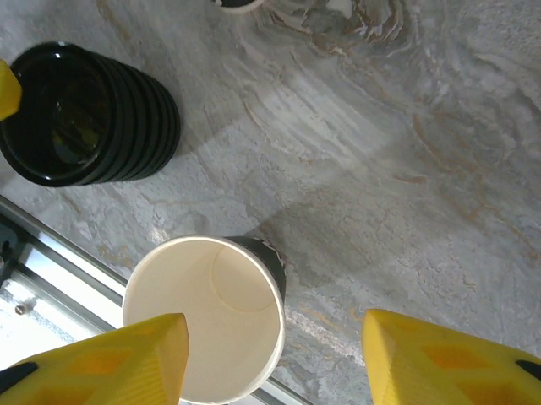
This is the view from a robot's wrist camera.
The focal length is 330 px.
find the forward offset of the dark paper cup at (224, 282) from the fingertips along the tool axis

Around 15.5 centimetres forward.

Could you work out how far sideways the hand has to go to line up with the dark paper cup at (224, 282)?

4.0 centimetres left, roughly.

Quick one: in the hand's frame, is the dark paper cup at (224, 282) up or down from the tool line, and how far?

Move the gripper 10.8 centimetres down.

